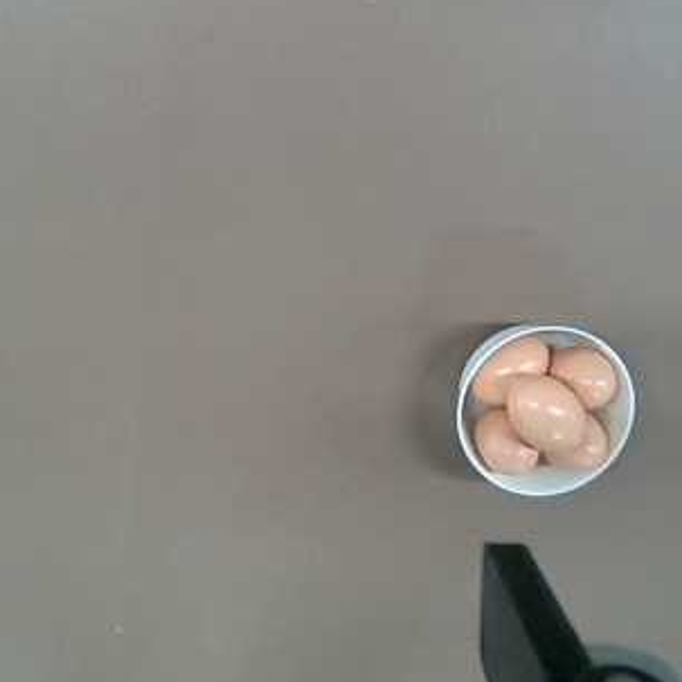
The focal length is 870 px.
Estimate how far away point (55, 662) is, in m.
0.64
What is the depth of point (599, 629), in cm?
65.4
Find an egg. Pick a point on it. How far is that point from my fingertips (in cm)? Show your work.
Where the fingertips would meet: pixel (233, 561), depth ≈ 16.4 cm
Egg: pixel (523, 354), depth ≈ 57.8 cm
Forward = object depth - fingertip depth = 57.8 - 16.4 = 41.4 cm
Right of the fingertips ≈ 16.5 cm
Down from the fingertips ≈ 1.3 cm
Total distance = √(forward² + right² + down²) = √(41.4² + 16.5² + 1.3²) = 44.6 cm
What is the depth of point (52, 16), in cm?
55.9
